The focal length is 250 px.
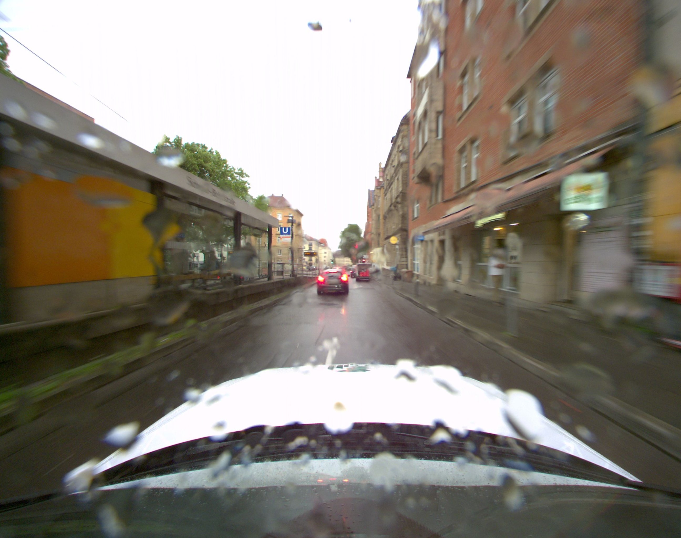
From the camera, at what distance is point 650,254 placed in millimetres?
4255

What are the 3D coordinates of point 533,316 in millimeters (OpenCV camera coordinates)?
(4756, 1223, 6440)

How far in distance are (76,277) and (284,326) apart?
13.6ft

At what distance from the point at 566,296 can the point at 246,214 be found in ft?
32.8

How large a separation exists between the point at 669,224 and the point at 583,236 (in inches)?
60.2

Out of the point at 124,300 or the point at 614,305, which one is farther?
the point at 614,305

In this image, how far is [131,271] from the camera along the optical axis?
4.45 meters

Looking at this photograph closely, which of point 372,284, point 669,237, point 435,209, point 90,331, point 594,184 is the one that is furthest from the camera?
point 372,284

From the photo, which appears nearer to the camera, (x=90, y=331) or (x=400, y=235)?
(x=90, y=331)

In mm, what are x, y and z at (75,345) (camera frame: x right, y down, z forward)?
(-3653, 1040, 3450)

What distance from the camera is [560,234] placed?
22.1ft

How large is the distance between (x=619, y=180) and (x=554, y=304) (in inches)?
124

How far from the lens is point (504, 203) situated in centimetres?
657

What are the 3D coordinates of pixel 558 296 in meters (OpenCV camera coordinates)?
(5.70, 0.78, 6.80)

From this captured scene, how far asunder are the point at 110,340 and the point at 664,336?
8556mm

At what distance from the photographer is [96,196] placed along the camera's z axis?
12.5 feet

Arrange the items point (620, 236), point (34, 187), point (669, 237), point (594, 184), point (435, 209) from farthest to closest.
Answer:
point (435, 209), point (594, 184), point (620, 236), point (669, 237), point (34, 187)

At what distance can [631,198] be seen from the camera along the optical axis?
4.51 meters

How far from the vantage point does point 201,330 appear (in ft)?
19.4

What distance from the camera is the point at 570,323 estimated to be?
18.7 ft

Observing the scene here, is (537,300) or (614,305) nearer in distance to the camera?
(614,305)

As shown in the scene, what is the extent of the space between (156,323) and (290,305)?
620cm

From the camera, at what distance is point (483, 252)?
35.9 ft
